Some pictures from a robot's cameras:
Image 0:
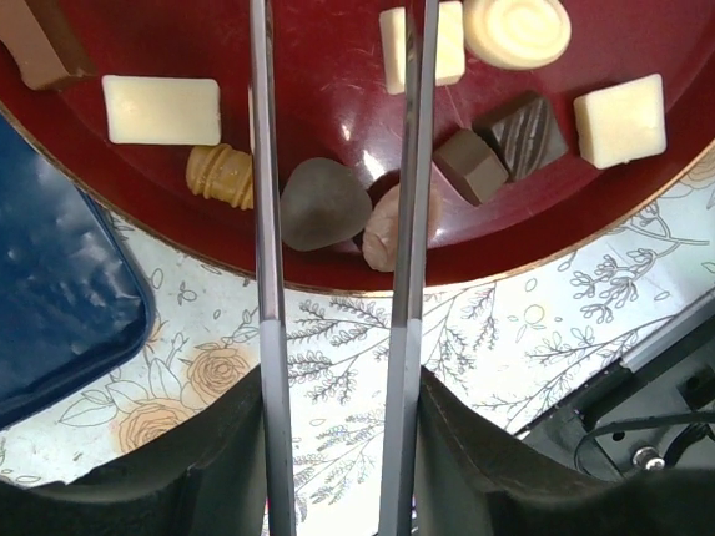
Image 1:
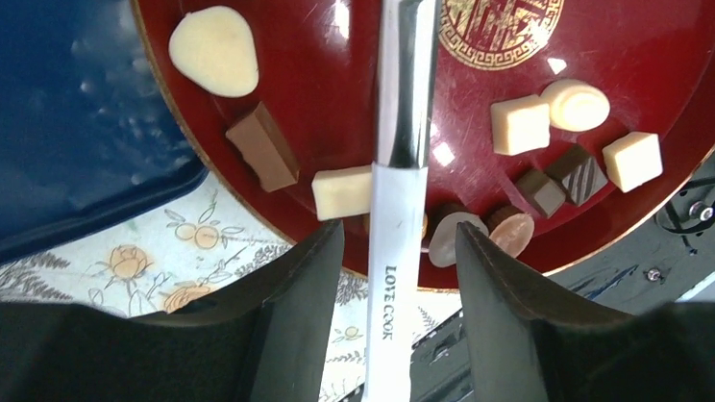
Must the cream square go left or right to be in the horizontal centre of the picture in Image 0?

Right

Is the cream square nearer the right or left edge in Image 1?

Right

